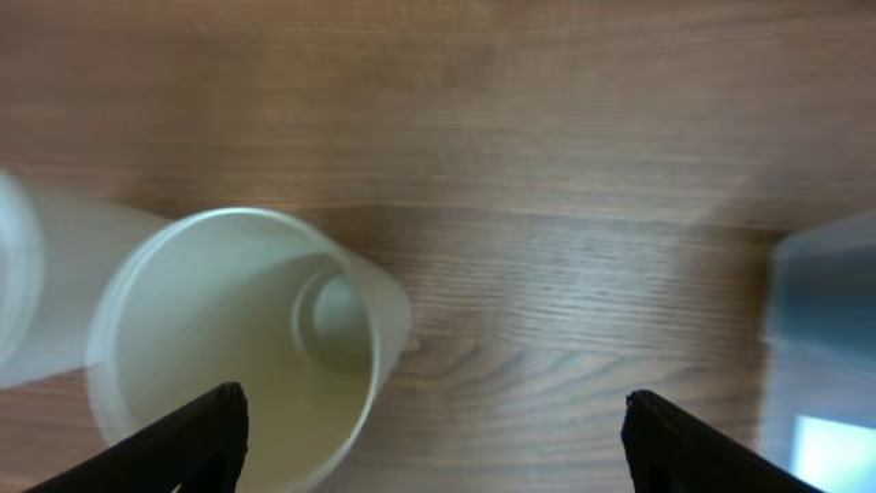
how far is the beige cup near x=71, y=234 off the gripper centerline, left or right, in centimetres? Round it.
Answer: Looks like 14 cm to the left.
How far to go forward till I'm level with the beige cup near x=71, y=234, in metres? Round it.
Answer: Around 0.09 m forward.
